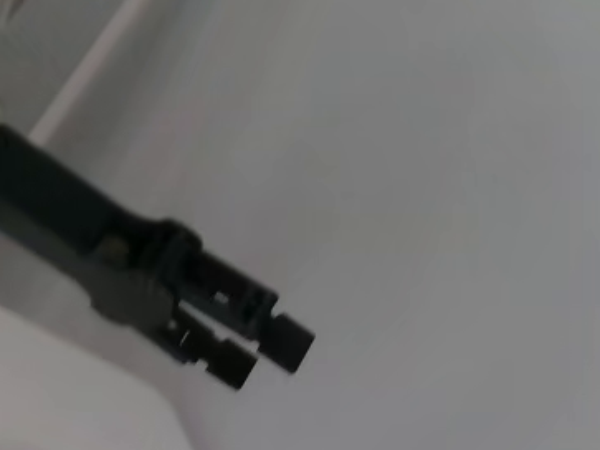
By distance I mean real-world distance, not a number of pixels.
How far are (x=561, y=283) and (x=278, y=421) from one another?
24.7 centimetres

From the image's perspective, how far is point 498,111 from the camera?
0.71m

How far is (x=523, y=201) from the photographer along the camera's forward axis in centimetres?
65.7

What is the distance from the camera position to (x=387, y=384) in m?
0.67

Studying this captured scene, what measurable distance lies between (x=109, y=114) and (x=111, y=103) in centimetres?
1.7

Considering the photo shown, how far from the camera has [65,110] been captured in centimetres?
114.6

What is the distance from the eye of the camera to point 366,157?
791 millimetres

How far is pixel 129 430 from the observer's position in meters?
0.77

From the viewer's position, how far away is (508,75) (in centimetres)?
71.7

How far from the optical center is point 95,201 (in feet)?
1.09

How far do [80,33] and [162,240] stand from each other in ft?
2.65

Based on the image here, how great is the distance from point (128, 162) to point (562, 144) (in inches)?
21.64

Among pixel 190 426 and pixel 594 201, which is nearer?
pixel 594 201

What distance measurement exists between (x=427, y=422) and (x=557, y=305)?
0.373 ft

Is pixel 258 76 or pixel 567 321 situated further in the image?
pixel 258 76

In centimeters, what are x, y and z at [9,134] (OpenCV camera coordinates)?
(-9.5, -2.9, 33.6)

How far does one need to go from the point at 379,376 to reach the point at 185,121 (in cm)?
43.0

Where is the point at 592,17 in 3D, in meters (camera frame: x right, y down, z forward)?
(0.199, -0.141, 0.682)

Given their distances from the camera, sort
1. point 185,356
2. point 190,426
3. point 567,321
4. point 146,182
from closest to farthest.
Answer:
point 185,356, point 567,321, point 190,426, point 146,182

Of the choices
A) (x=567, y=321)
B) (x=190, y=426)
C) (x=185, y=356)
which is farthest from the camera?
(x=190, y=426)

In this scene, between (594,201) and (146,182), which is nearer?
(594,201)

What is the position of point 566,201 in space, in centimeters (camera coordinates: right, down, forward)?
(16.9, -1.5, 63.0)

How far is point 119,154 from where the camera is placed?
1.09 m
